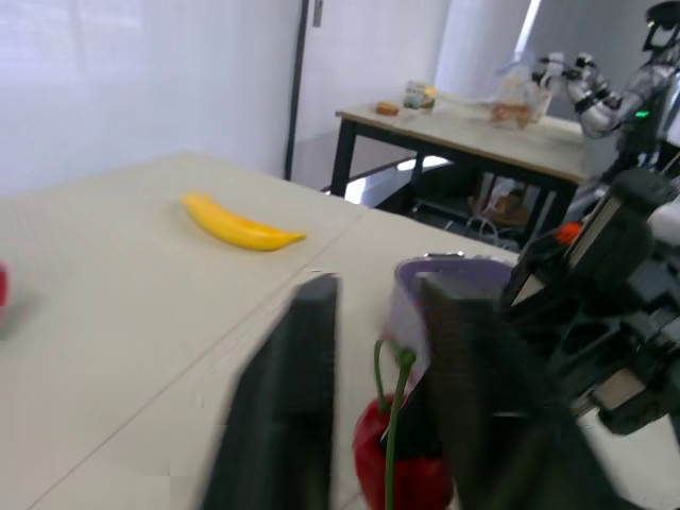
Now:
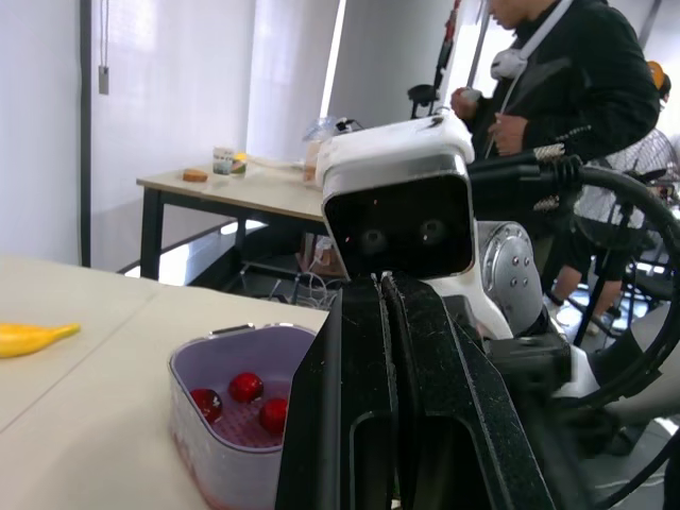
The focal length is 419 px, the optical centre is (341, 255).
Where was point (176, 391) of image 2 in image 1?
[400, 297]
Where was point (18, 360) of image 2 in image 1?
[264, 254]
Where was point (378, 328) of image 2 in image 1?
on the gripper
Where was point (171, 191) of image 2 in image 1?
[365, 123]
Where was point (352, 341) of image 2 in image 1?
on the gripper
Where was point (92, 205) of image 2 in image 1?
[296, 133]
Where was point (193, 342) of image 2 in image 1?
[413, 260]
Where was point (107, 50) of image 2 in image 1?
out of view
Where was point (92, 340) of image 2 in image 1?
[315, 247]
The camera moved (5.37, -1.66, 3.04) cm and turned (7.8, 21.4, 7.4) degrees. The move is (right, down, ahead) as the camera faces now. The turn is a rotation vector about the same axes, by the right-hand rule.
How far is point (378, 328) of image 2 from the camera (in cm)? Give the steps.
Same point in image 1: it moves with the camera, so can't triangulate
Depth by eye ≈ 7.0 cm
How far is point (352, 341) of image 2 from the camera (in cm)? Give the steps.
Same point in image 1: it moves with the camera, so can't triangulate
Depth by eye ≈ 6.7 cm
